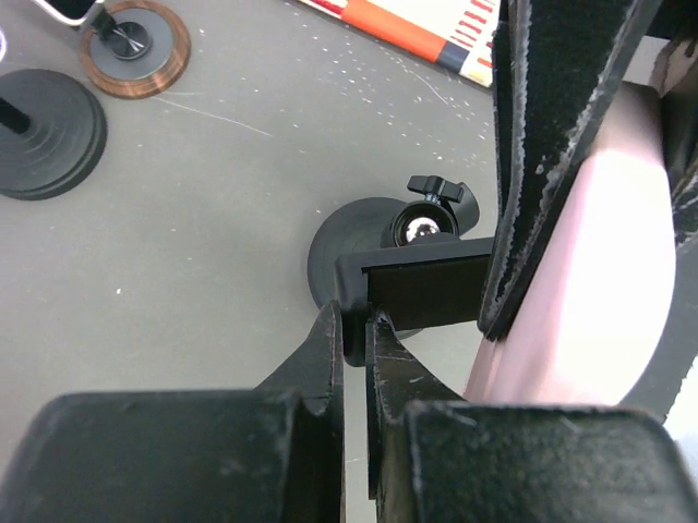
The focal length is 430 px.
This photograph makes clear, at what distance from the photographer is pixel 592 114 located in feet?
0.20

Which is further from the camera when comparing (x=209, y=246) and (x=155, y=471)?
(x=209, y=246)

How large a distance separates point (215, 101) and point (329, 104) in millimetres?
98

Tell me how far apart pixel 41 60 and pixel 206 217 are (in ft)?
0.68

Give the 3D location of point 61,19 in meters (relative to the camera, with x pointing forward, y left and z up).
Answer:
(0.285, 0.198, 0.164)

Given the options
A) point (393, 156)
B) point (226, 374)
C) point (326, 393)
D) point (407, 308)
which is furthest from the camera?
point (393, 156)

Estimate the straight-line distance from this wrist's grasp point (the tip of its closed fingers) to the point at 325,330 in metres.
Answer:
0.04

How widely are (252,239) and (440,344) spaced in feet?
0.56

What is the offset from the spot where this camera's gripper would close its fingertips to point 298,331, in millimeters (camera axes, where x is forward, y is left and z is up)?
(179, 44, -34)

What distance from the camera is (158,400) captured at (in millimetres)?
34

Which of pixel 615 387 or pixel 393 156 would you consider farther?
pixel 393 156

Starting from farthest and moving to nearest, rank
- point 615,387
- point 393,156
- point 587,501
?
point 393,156 > point 615,387 > point 587,501

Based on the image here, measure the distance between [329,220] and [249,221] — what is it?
2.58 inches

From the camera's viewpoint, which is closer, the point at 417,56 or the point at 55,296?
the point at 55,296

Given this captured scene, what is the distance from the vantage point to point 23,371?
0.32 meters

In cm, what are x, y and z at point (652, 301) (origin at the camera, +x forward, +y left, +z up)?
(4.9, -3.5, -0.5)

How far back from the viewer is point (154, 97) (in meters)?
0.36

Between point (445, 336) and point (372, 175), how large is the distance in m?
0.14

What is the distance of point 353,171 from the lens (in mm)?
354

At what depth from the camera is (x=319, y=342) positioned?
10.7cm

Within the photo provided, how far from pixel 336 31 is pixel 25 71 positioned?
262mm

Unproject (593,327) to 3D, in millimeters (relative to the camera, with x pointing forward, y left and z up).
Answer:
(51, -29, -8)

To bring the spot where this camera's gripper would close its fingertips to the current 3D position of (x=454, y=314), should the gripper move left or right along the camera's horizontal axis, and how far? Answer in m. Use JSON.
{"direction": "right", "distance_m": 0.034}

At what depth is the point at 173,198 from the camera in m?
0.35

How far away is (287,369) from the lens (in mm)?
89

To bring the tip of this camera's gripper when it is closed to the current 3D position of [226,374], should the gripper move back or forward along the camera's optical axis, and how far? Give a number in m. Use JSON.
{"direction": "forward", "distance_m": 0.172}

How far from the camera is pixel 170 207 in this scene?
345mm
